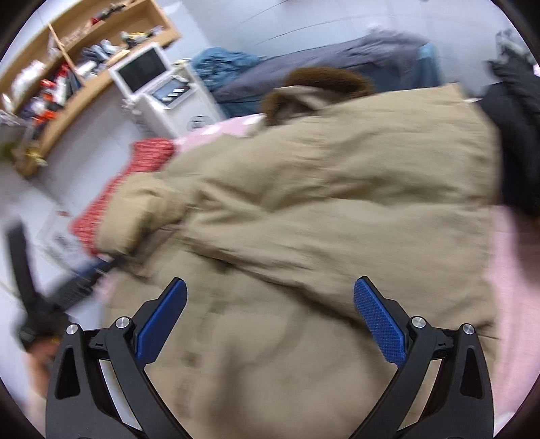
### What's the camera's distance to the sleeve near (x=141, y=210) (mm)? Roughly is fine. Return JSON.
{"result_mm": 234}

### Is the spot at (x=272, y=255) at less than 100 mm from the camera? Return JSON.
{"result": false}

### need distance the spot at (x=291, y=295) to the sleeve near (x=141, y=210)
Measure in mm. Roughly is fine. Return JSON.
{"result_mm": 209}

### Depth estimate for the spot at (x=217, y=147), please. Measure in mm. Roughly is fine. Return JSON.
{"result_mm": 388}

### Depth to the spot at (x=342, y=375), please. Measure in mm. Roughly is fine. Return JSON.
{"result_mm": 111}

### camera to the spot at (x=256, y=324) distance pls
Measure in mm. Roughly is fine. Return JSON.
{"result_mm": 164}

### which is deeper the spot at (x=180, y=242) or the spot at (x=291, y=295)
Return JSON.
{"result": "spot at (x=180, y=242)"}

